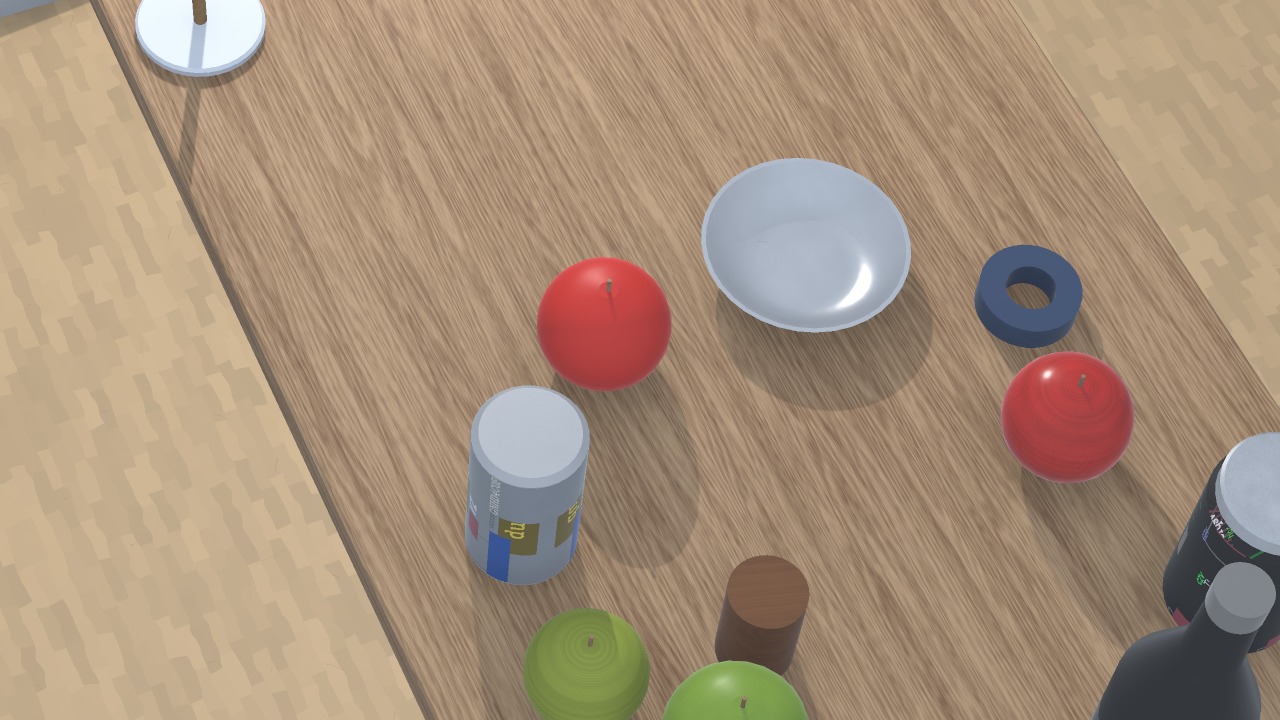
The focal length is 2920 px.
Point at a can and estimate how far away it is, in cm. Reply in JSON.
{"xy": [525, 484], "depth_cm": 159.9}
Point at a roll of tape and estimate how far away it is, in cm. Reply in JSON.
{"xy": [1018, 317], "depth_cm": 180.6}
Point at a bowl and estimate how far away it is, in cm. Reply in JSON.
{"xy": [806, 245], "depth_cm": 184.0}
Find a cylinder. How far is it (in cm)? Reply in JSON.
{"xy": [762, 613], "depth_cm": 162.5}
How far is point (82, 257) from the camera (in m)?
2.910
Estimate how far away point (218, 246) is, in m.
1.810
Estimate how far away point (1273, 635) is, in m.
1.696
